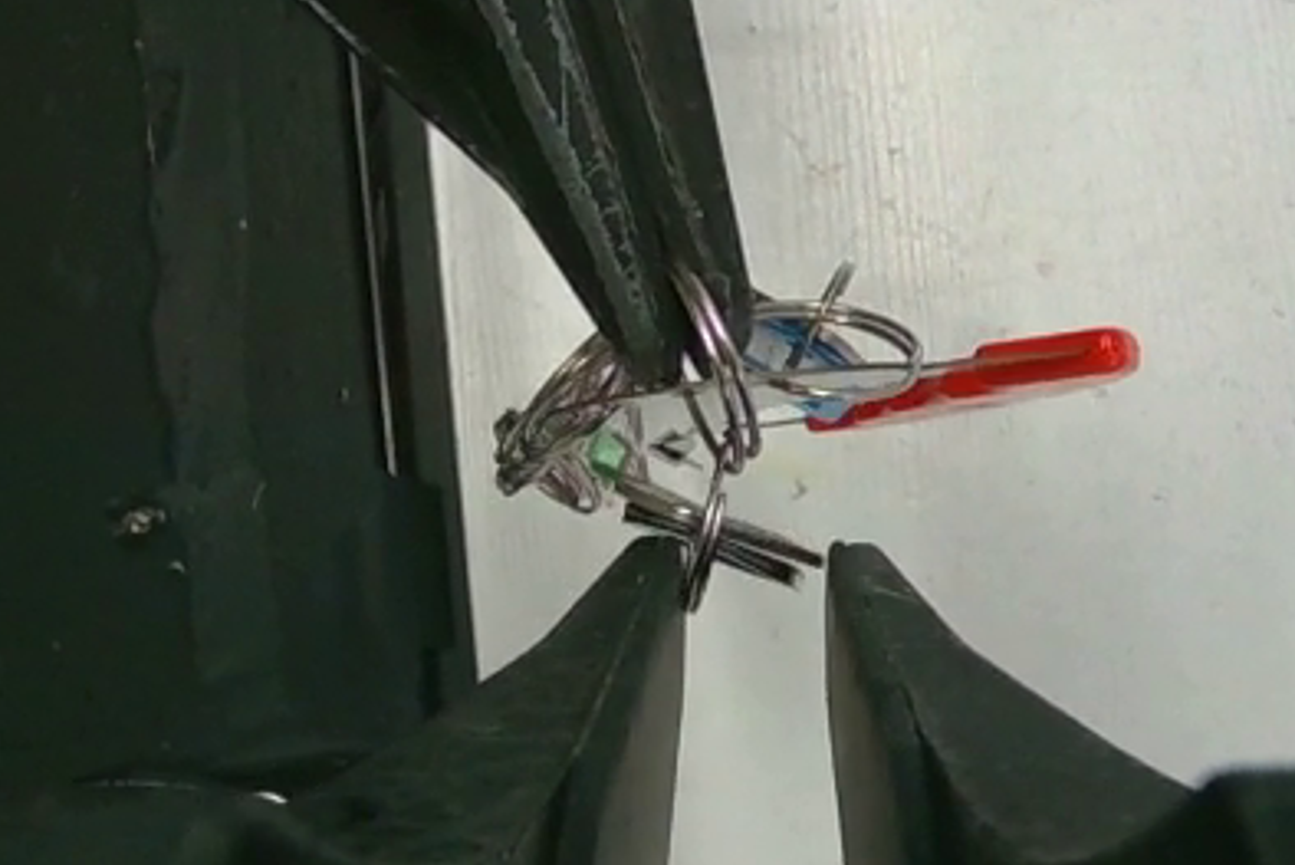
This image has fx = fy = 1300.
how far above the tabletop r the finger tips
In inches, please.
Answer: The tips are 10.4 inches up.
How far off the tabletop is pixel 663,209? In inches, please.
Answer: It's 11.5 inches up.
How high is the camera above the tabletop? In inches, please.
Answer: The camera is at 16.3 inches.
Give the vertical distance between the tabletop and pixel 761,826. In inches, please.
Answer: It's 0.0 inches up.
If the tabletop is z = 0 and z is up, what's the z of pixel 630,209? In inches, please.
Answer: It's 11.5 inches up.
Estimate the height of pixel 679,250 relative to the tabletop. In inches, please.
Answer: It's 11.4 inches up.
